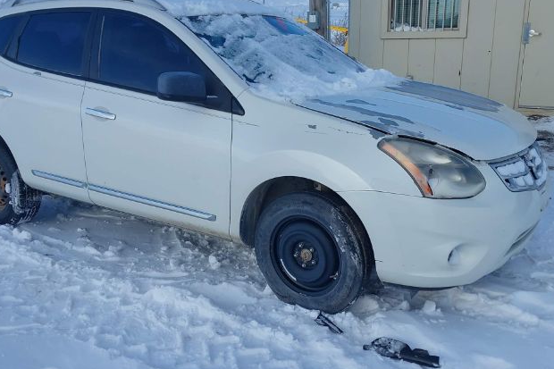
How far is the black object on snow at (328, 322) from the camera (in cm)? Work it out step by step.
Edges: (316, 316), (343, 333)
Actual size ≈ 18.0 cm
Size in pixels = √((343 − 316)² + (333 − 316)²) = 32 px
Focal length ≈ 590 px
Distance = focal length × actual size ÷ size in pixels = 590 × 18.0 ÷ 32 = 331.9 cm
